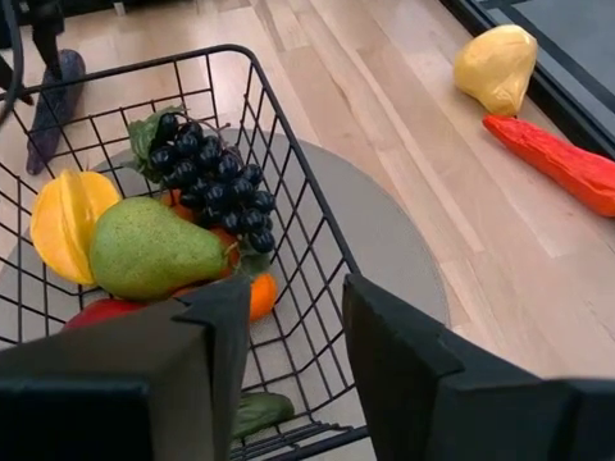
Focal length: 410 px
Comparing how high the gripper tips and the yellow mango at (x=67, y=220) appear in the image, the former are lower.
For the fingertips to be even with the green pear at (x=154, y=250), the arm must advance 167 millimetres.
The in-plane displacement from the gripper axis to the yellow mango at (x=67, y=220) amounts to 149 millimetres left and 47 millimetres down.
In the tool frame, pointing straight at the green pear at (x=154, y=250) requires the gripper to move down.
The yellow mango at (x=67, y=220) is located 254 millimetres from the end effector's fingertips.
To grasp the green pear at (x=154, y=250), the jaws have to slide left.
